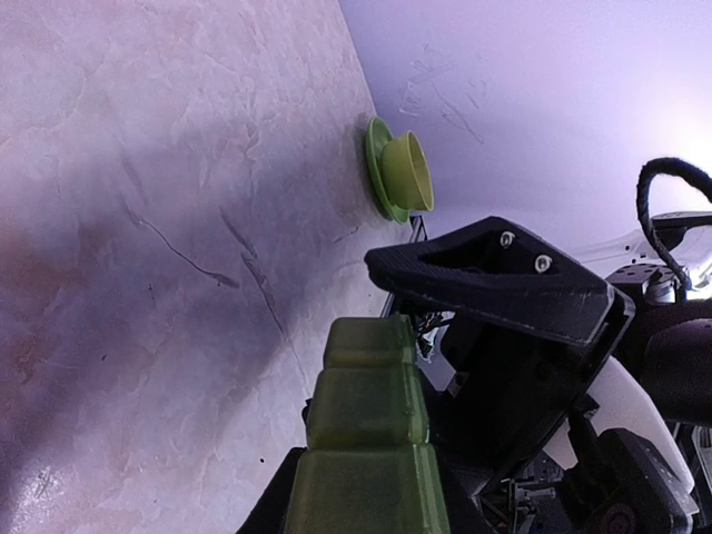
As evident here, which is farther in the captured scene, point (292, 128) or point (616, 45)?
point (616, 45)

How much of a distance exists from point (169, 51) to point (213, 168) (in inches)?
2.95

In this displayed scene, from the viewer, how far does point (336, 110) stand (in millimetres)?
413

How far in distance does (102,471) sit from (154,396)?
0.135ft

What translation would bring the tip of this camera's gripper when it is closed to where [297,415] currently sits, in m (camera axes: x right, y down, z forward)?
(-0.041, 0.047, 0.151)

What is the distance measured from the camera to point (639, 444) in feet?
0.296

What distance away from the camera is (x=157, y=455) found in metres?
0.139

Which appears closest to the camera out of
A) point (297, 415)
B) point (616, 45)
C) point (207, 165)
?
point (207, 165)

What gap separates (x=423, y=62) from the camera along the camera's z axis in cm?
59.7

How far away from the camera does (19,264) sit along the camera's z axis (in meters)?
0.100

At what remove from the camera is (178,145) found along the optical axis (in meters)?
0.185

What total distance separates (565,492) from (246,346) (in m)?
0.174

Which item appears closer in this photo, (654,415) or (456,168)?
(654,415)

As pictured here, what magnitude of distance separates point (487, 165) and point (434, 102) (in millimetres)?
144

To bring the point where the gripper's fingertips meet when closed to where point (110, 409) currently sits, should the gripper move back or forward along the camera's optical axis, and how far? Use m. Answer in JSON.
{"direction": "forward", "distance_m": 0.031}

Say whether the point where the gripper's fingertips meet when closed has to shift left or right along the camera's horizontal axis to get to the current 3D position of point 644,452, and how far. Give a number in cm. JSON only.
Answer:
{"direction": "right", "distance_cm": 8.5}

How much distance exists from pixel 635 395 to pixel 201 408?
0.616 feet

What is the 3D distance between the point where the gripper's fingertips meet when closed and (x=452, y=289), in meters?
0.052

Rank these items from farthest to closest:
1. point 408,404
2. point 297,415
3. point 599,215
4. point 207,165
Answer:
1. point 599,215
2. point 297,415
3. point 207,165
4. point 408,404

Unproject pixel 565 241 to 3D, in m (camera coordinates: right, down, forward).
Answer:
(0.398, -0.049, 0.681)

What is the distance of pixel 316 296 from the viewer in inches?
11.84

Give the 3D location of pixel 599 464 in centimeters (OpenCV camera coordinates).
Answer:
(7.7, 6.3, 9.8)

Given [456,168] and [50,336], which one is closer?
[50,336]

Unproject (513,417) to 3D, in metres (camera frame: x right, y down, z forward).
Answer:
(0.066, 0.063, 0.148)

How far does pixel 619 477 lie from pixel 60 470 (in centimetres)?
18.1

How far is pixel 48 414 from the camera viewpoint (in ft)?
0.326

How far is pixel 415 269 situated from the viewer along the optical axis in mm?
106
